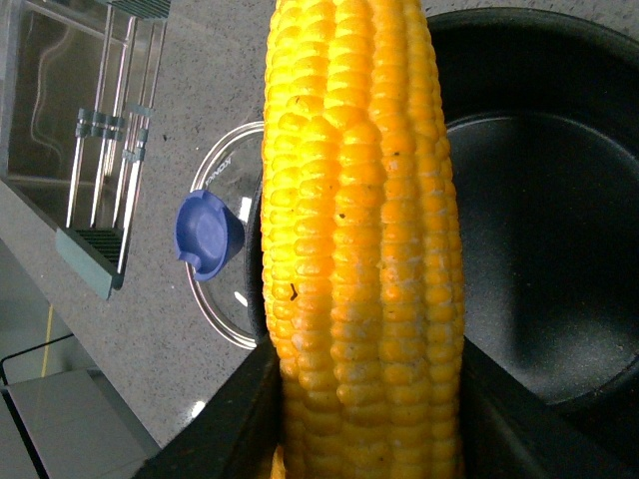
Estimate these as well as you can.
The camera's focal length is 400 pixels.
The distance between the camera and pixel 234,114 comes out to 32 centimeters.
Seen from the camera, pixel 194,298 lies at a depth of 36 centimeters.
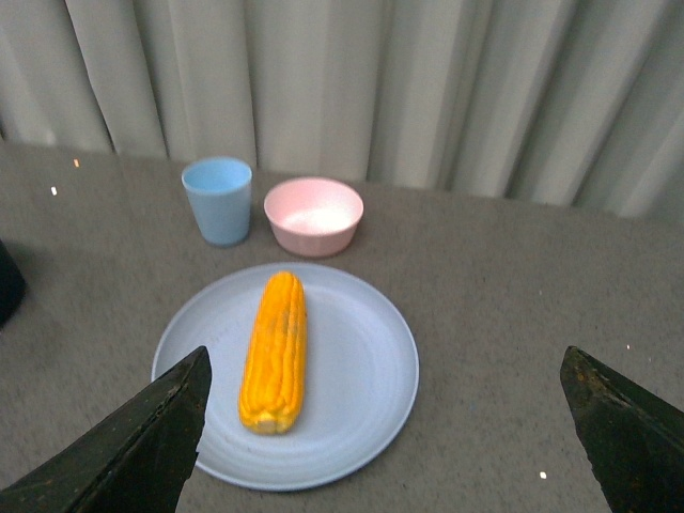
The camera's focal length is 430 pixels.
The distance between the camera and pixel 385,345 comes out to 40 centimeters.
Seen from the camera, pixel 166,404 lies at a depth of 8 centimeters.
